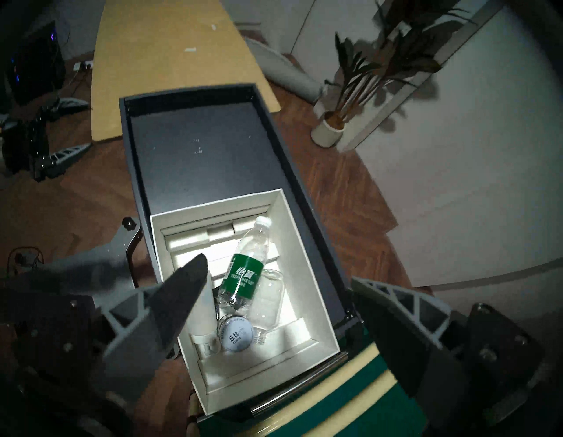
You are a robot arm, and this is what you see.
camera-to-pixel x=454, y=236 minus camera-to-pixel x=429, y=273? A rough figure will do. -0.24 m
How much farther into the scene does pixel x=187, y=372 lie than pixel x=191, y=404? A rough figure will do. 0.53 m
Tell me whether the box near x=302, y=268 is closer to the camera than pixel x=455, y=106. yes
